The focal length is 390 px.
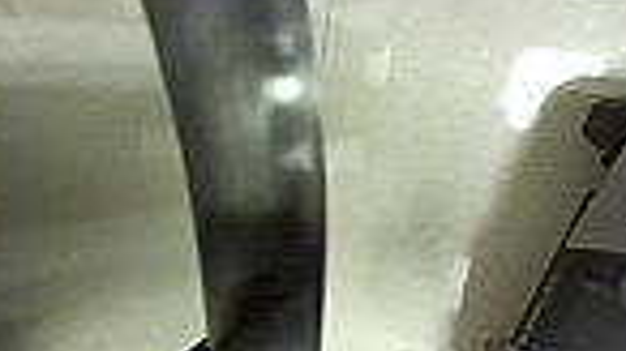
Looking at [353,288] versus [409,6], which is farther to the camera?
[353,288]

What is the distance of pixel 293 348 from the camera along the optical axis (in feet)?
0.429

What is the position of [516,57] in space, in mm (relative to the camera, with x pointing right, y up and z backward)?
(353, 205, -689)

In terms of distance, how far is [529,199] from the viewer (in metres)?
0.747

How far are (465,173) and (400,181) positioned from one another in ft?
0.406

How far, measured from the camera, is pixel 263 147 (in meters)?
0.106

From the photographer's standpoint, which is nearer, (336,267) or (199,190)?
(199,190)

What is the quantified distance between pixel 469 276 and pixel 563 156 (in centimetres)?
30.6

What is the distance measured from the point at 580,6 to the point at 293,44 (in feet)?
2.407

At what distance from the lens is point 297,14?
10.5cm

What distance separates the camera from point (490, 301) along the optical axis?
83.6 cm

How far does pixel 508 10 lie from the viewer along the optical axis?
667mm

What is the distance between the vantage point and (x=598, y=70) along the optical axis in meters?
0.658

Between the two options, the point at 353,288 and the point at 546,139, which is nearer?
the point at 546,139

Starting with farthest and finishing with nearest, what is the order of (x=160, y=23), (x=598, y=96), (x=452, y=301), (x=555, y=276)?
(x=452, y=301), (x=598, y=96), (x=555, y=276), (x=160, y=23)

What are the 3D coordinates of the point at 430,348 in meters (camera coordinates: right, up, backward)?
(0.280, -0.415, -0.928)

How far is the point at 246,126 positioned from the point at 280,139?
10 mm

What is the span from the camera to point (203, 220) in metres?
0.114

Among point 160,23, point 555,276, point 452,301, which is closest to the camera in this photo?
point 160,23

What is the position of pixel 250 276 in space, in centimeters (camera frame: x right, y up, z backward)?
(-1.9, -3.1, -11.8)

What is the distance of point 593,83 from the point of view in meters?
0.662

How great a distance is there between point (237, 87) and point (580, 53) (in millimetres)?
749

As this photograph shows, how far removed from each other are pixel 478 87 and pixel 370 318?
1.892 feet
